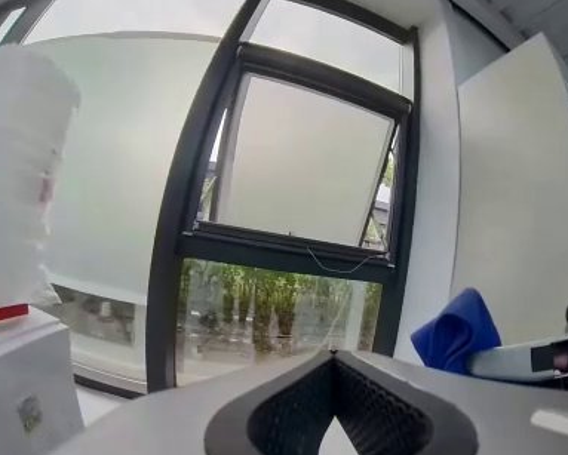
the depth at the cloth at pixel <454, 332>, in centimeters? 15.1 cm
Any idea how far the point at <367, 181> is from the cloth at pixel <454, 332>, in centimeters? 104.3 cm
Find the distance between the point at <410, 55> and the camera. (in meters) 1.019 m
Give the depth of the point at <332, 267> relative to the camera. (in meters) 0.842 m
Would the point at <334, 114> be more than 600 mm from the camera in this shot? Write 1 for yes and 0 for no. 1
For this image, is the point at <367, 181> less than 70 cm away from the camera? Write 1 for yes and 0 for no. 0
